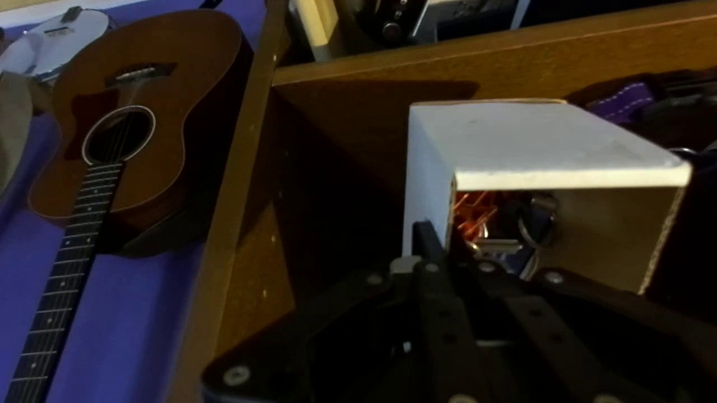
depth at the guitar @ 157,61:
74.3 centimetres
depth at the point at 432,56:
23.2 centimetres
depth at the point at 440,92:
25.0 centimetres
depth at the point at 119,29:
82.3 centimetres
